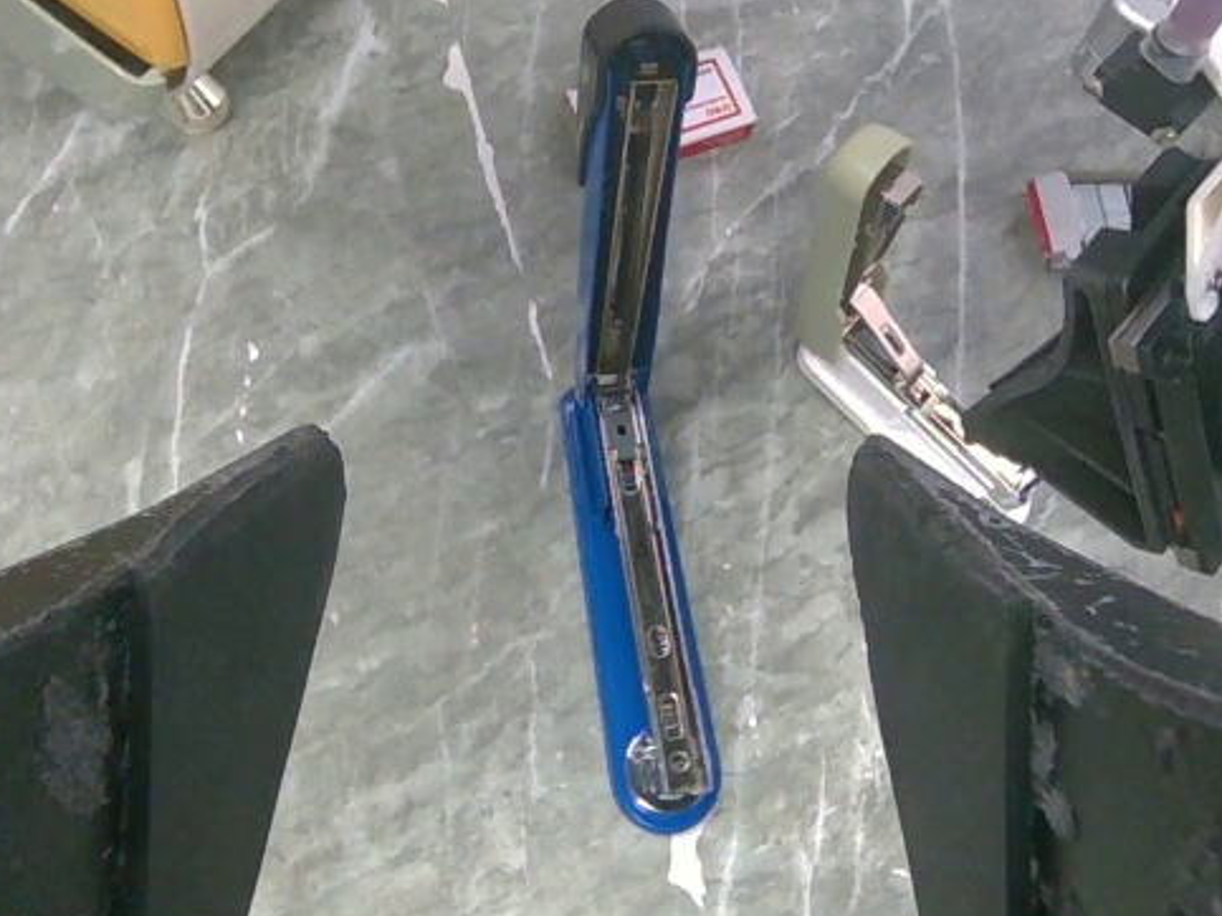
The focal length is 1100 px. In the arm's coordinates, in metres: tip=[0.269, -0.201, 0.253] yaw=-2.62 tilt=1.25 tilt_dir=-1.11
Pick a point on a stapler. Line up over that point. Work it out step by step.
Stapler: at (856, 355)
Going straight down, the gripper lands at: (489, 622)
Gap right in the picture ≈ 0.124 m
Gap up in the picture ≈ 0.095 m
Picture right, in the arm's axes = (cos(yaw), sin(yaw)) = (cos(-2.62), sin(-2.62)) = (-0.867, -0.498)
Picture up, in the arm's axes = (-sin(yaw), cos(yaw)) = (0.498, -0.867)
Move = gap right × picture right + gap up × picture up = 0.124 × (-0.867, -0.498) + 0.095 × (0.498, -0.867) = (-0.060, -0.144) m
Target = tip + move = (0.269, -0.201) + (-0.060, -0.144) = (0.209, -0.345) m
Length of the move = √((-0.060)² + (-0.144)²) = 0.156 m
Already lined up (within 0.02 m)? 0.156 ≥ 0.02, so no
